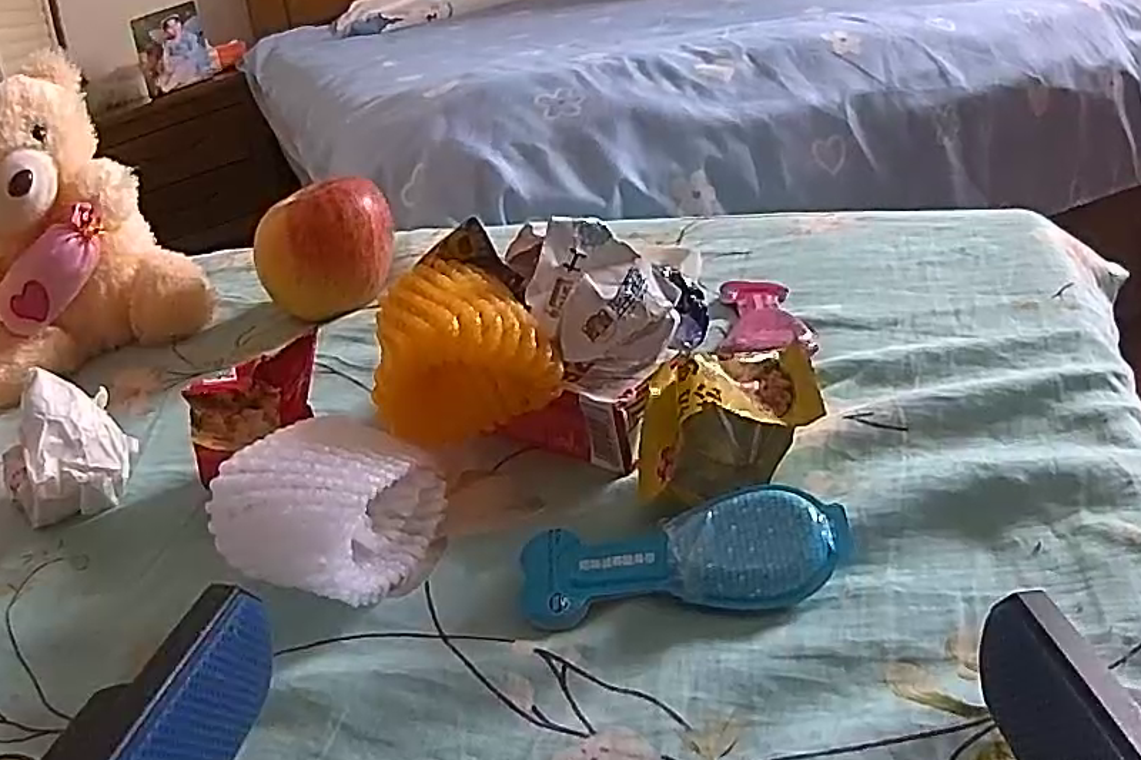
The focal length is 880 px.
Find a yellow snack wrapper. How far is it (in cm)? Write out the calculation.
Location: (723, 418)
Opposite edges: (641, 433), (811, 421)
Apparent span = √((811 - 641)² + (433 - 421)²) = 170 px
Actual span ≈ 6.0 cm
Depth = focal length · actual span / apparent span = 880 · 6.0 / 170 = 31.1 cm
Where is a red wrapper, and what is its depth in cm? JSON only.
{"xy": [240, 404], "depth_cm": 35.9}
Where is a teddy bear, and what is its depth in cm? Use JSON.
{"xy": [66, 275], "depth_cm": 46.7}
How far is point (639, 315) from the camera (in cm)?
33.6
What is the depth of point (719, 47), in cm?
79.5
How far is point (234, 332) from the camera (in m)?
0.521
